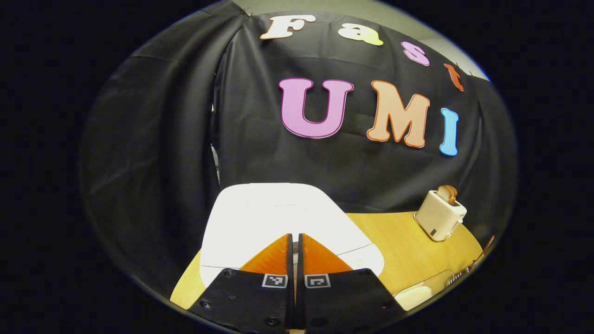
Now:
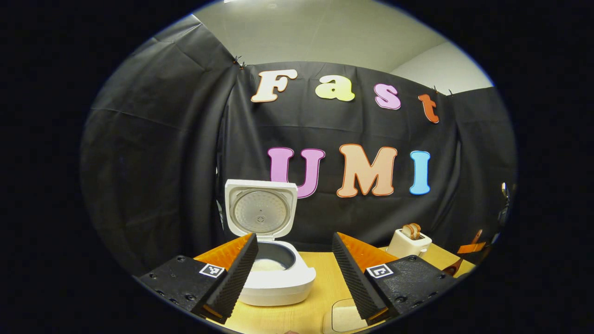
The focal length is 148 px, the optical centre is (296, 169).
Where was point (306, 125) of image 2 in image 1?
[328, 57]
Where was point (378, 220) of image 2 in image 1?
[406, 177]
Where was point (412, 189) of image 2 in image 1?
[442, 147]
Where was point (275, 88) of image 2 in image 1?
[290, 27]
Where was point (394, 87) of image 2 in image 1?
[421, 48]
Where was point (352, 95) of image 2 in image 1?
[381, 42]
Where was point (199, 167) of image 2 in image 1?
[191, 103]
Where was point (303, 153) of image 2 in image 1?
[326, 84]
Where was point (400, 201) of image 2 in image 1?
[430, 159]
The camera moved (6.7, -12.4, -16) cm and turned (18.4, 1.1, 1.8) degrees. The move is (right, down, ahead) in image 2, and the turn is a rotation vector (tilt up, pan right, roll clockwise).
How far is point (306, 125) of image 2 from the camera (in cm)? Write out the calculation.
Same point in image 1: (328, 57)
Lens distortion: too large to triangulate
Depth ≈ 81.1 cm
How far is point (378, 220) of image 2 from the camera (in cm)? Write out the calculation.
Same point in image 1: (406, 177)
Lens distortion: too large to triangulate
Depth ≈ 74.5 cm
